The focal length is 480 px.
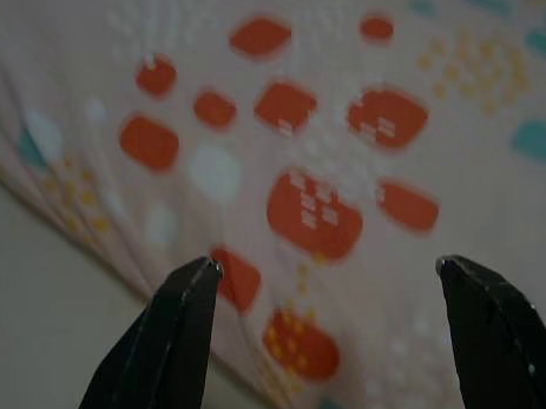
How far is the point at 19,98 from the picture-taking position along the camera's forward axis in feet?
0.95

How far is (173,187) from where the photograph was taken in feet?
0.80

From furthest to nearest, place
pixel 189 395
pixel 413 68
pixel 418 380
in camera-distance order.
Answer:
pixel 413 68 > pixel 418 380 > pixel 189 395

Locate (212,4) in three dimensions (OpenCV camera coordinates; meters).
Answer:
(-0.034, -0.113, 0.279)

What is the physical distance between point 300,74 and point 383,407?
0.532 ft

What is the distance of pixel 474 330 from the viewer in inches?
3.61

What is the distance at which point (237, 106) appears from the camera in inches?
9.72

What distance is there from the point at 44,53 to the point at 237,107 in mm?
127

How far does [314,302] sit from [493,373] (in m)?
0.13

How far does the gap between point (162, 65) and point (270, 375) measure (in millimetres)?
170

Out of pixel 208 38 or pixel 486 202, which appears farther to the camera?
pixel 208 38

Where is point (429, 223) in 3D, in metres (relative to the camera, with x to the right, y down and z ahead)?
(0.068, 0.008, 0.206)

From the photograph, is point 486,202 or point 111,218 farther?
point 111,218

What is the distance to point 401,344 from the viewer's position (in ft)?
0.63

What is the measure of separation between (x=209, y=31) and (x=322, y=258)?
14.3 centimetres

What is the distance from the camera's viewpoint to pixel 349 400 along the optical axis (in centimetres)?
19.9

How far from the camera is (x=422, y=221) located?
0.21 metres

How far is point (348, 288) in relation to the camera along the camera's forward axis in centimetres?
20.5

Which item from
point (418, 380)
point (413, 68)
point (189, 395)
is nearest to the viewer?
point (189, 395)

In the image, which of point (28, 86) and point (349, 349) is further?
point (28, 86)

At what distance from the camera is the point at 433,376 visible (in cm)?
18.2

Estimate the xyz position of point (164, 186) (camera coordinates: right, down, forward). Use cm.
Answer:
(-5.4, -0.9, 24.5)

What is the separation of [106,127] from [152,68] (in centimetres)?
4.0
